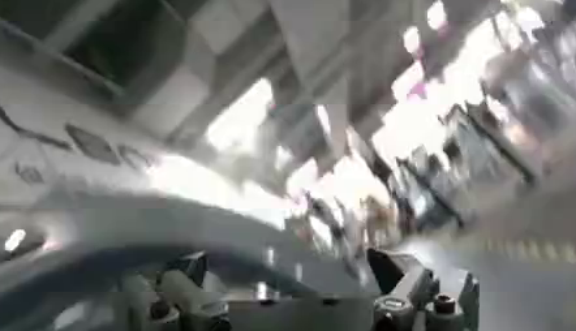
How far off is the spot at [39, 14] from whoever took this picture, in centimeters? It's roughly 350.4 centimeters from the lens.
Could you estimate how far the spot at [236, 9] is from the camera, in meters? That's 5.260 meters.
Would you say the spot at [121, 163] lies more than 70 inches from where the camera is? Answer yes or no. yes
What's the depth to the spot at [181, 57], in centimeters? It's 502.1 centimeters away.
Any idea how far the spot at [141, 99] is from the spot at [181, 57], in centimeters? Just about 70.7 centimeters.
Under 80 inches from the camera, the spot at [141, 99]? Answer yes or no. no
